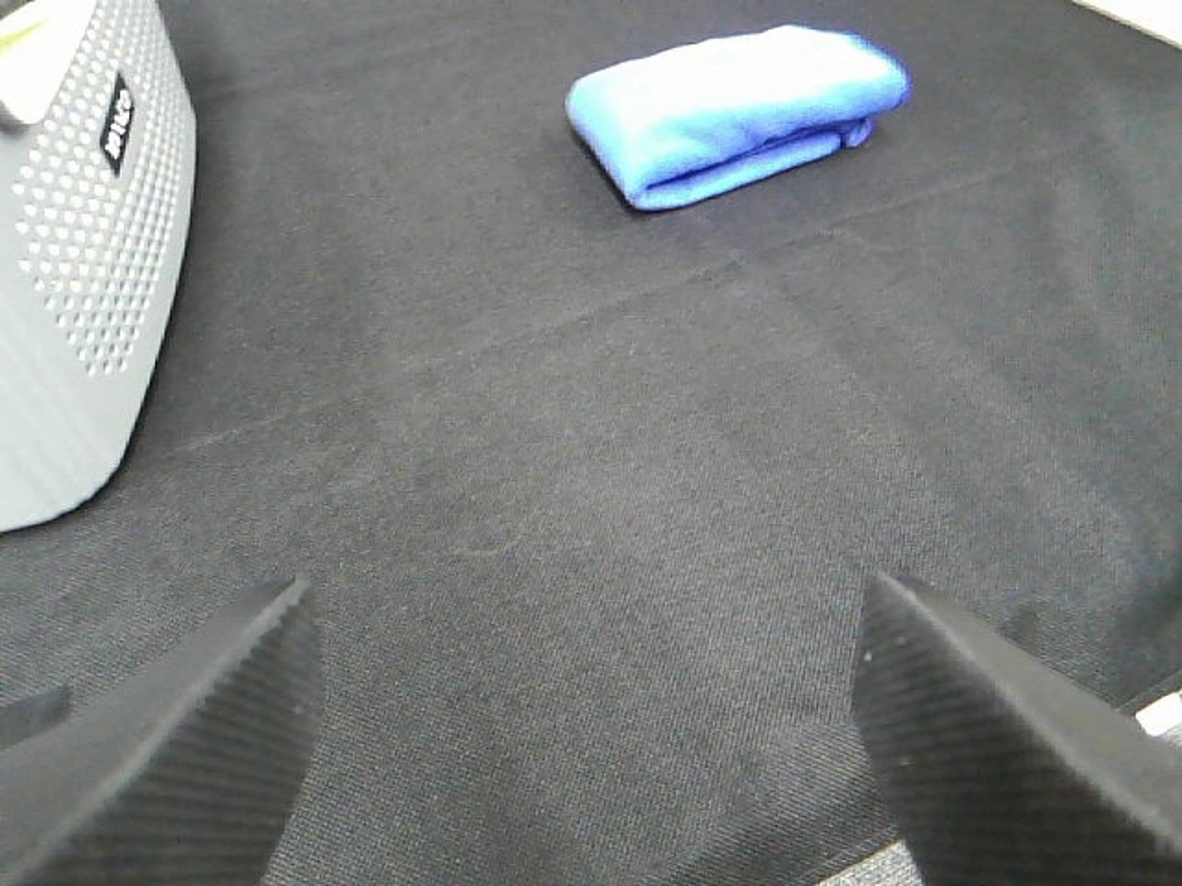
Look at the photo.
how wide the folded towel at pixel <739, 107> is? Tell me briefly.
My estimate is 3.6 in.

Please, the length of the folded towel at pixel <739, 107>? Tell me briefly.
Around 7.4 in long.

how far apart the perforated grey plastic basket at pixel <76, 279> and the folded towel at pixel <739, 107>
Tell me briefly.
~13.9 in

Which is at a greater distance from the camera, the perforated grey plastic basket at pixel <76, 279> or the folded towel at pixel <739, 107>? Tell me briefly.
the folded towel

